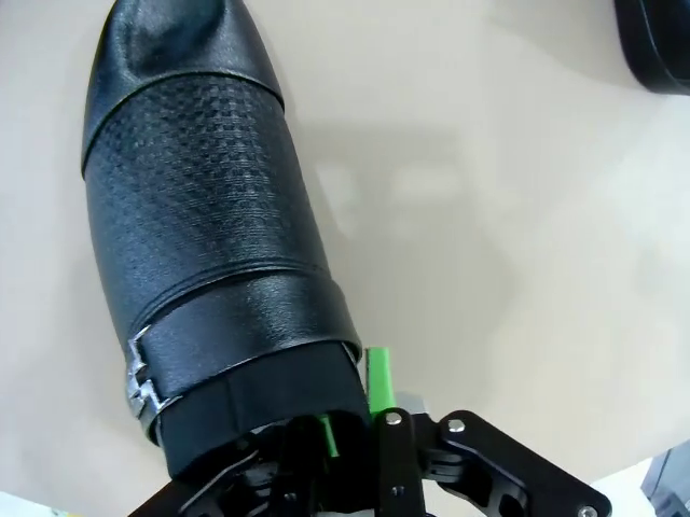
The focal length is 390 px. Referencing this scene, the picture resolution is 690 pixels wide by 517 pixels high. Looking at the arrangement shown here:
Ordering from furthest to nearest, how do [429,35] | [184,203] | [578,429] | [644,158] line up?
[578,429] > [644,158] > [429,35] > [184,203]

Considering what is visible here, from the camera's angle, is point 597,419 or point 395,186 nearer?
point 395,186

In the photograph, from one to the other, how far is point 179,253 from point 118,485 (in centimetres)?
22.4

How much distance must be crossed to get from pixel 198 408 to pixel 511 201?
168 millimetres

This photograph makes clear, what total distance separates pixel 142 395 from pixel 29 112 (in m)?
0.179

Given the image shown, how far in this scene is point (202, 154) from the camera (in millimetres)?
106

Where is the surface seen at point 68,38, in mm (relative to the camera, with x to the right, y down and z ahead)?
(-150, -122, 145)

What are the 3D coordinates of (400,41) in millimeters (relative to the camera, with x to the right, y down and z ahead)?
(25, -105, 163)

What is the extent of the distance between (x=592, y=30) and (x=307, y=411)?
0.788ft

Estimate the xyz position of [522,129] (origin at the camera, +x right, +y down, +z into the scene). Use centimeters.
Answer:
(8.9, -6.8, 17.6)

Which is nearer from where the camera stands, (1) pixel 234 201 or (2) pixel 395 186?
(1) pixel 234 201

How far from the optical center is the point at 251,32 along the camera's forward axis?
133 millimetres

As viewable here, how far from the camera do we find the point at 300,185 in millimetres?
126

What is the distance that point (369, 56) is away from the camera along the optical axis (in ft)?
0.536

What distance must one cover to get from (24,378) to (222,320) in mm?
213

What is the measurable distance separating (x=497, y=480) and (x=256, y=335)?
70 millimetres

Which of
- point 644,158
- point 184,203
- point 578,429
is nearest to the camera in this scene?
point 184,203

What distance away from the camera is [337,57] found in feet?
0.534

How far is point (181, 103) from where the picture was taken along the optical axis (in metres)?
0.108

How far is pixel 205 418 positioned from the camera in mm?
87

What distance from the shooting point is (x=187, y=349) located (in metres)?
0.092

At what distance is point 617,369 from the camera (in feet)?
0.706
